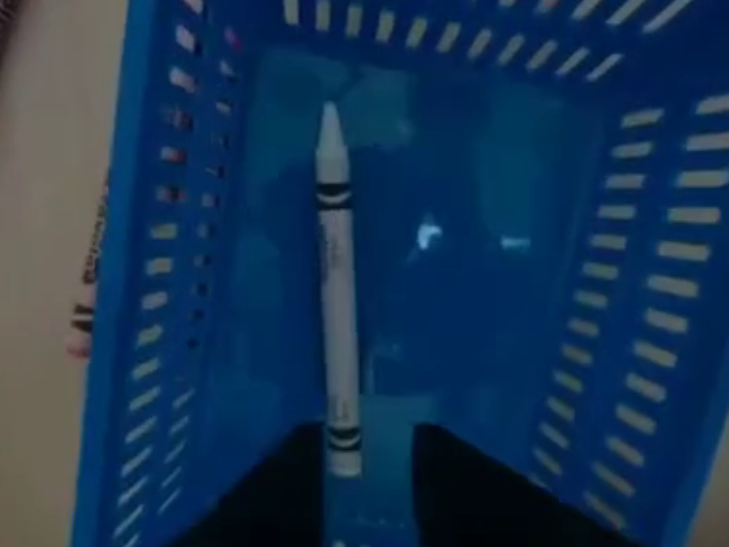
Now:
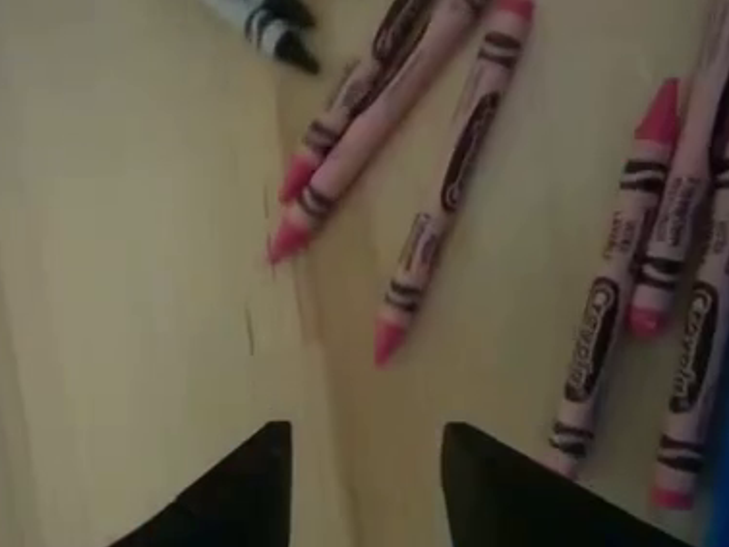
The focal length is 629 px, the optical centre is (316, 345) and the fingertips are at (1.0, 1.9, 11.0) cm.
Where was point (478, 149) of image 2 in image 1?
[7, 35]
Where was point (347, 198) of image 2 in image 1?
out of view
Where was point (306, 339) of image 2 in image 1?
out of view
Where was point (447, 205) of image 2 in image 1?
out of view
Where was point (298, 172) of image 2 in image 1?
out of view
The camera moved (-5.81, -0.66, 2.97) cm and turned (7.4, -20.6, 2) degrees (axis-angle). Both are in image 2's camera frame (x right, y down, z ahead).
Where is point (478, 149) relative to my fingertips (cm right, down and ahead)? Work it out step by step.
Match in image 1: (7, 35)
Lens distortion: small
Corrected for the turn = (7, 35) rotated by (-7.4, 20.6, -2) degrees = (255, 161)
Shift in x = 255 − 478 = -223 px
Pixels from centre = 255 − 316 = -61 px
Depth = (focal length × move right − pixels from centre × move ahead) / shift = (629 × (-5.81) − (-61) × 2.97) / (-223) = (-3654.49 − (-181.17)) / (-223) = -3473.32 / (-223) = 15.6 cm
Right of the camera = (x − centre x) × depth / focal length = (478 − 316) × 15.6 / 629 = 4.0 cm
Down from the camera = (y − centre y) × depth / focal length = (149 − 345) × 15.6 / 629 = -4.9 cm
Offset = (right, down, depth) − fingertips = (4.0, -4.9, 15.6) − (1.0, 1.9, 11.0) = (3.0, -6.8, 4.6) cm
Is that point where the fingertips would close? no
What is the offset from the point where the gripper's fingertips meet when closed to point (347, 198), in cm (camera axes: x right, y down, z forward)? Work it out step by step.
Match in image 1: out of view, so can't triangulate
Estimated depth ≈ 16.6 cm
Right of the camera = (x − centre x) × depth / focal length = (347 − 316) × 16.6 / 629 = 0.8 cm
Down from the camera = (y − centre y) × depth / focal length = (198 − 345) × 16.6 / 629 = -3.9 cm
Offset = (right, down, depth) − fingertips = (0.8, -3.9, 16.6) − (1.0, 1.9, 11.0) = (-0.2, -5.8, 5.6) cm
Is that point where the fingertips would close? no
